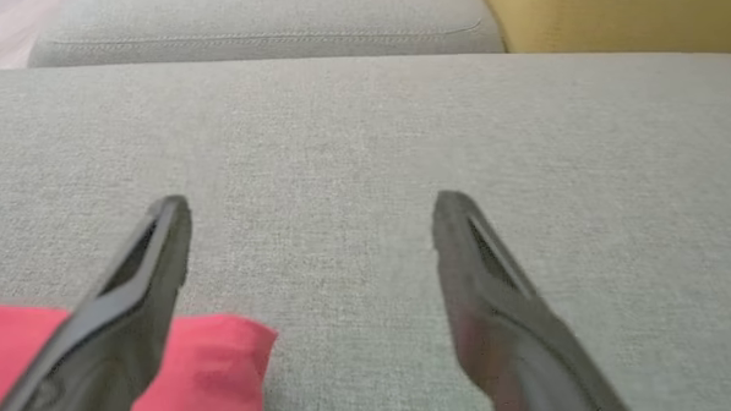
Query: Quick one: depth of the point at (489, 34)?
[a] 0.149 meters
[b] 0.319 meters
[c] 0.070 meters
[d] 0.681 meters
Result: [d]
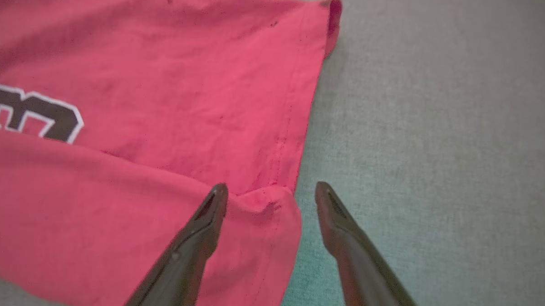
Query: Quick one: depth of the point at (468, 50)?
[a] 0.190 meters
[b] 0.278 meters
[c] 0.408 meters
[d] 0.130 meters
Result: [a]
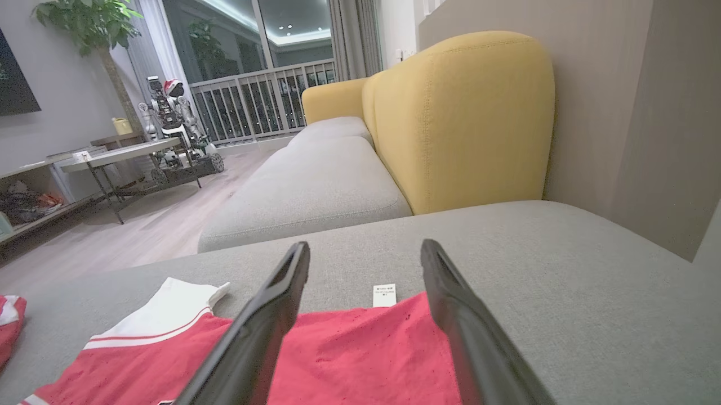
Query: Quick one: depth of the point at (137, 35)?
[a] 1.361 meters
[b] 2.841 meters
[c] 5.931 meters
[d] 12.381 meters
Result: [b]
